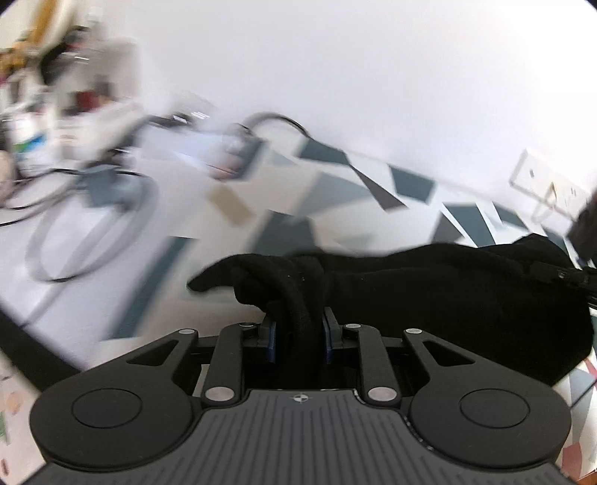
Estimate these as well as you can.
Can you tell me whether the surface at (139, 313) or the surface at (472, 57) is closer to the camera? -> the surface at (139, 313)
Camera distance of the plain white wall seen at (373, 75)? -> 425 millimetres
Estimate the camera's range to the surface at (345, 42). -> 397 millimetres
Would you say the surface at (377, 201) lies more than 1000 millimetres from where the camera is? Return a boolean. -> false
